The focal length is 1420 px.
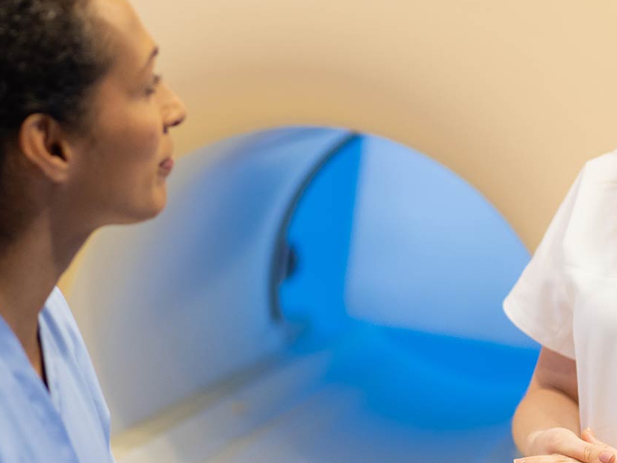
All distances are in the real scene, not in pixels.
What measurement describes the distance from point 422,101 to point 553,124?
17 cm

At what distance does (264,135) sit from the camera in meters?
2.35

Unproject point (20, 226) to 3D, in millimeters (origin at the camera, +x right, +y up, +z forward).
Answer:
(-167, 3, 811)

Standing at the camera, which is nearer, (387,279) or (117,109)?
(117,109)

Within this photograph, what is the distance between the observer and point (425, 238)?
158 inches

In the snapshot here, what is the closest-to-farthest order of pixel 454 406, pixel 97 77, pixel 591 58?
pixel 97 77, pixel 591 58, pixel 454 406

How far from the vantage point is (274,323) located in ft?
11.0

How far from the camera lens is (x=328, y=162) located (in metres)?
3.84

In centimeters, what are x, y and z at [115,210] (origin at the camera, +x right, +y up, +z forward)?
(-11, 1, 83)

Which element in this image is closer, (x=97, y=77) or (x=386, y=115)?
(x=97, y=77)

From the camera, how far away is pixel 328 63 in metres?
1.74

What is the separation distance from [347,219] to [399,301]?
30 centimetres

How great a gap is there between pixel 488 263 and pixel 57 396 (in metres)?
3.22

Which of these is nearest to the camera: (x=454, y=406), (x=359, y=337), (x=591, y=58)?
(x=591, y=58)

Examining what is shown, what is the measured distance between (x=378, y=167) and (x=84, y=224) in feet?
10.5

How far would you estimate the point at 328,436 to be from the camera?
285cm

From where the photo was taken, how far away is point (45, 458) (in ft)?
2.55

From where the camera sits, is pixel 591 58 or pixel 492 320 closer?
pixel 591 58

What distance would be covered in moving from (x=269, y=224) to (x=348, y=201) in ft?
3.29

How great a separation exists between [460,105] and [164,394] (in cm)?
104

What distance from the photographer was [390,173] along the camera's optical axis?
4023 millimetres

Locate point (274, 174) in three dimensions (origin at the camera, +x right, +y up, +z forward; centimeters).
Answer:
(-7, 12, 291)

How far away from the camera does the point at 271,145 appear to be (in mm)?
2538
